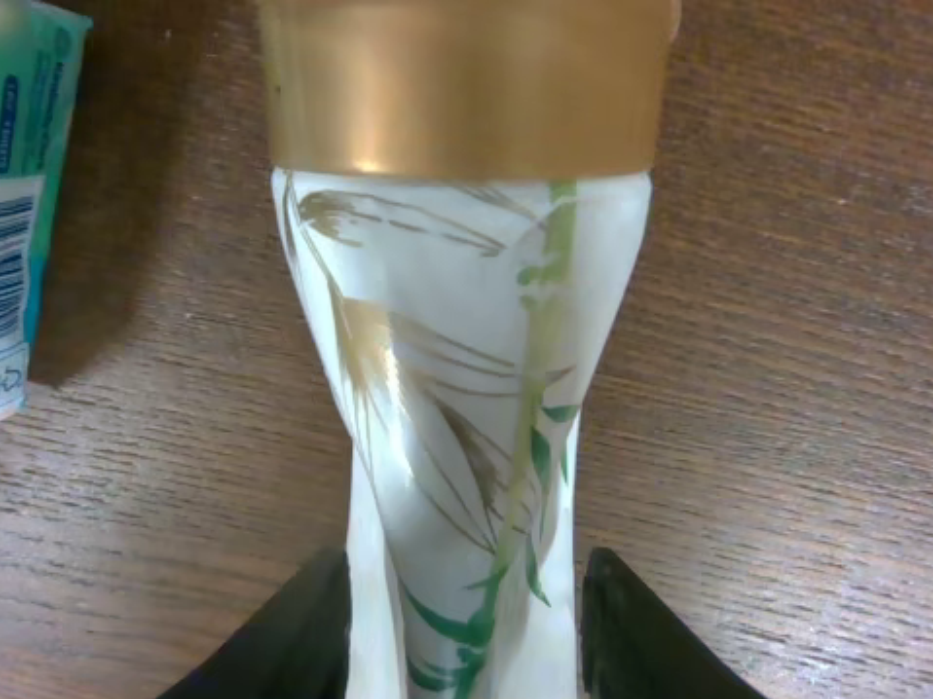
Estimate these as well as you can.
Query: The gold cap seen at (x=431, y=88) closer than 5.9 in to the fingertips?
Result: Yes
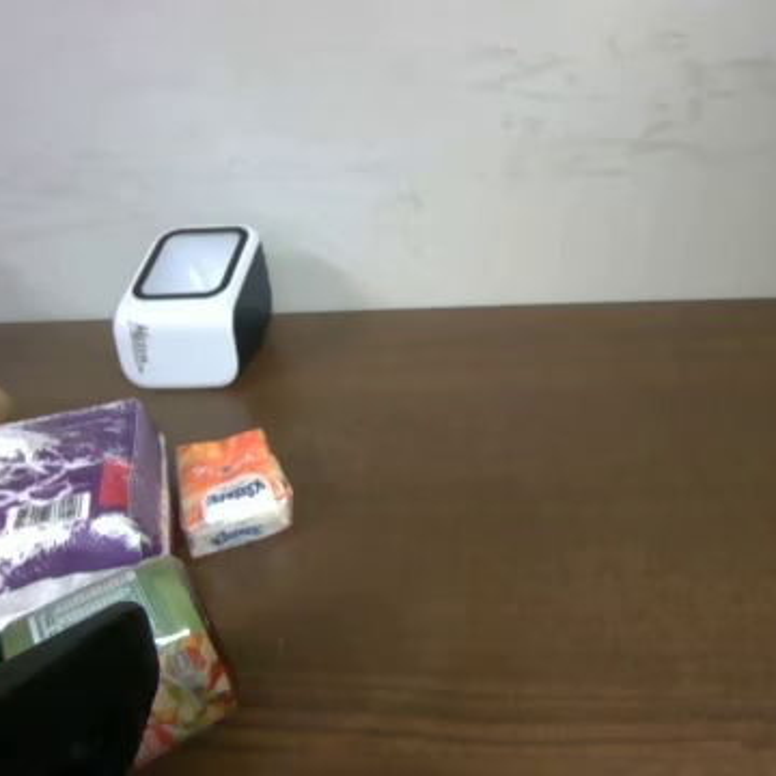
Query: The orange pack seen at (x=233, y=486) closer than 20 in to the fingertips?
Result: Yes
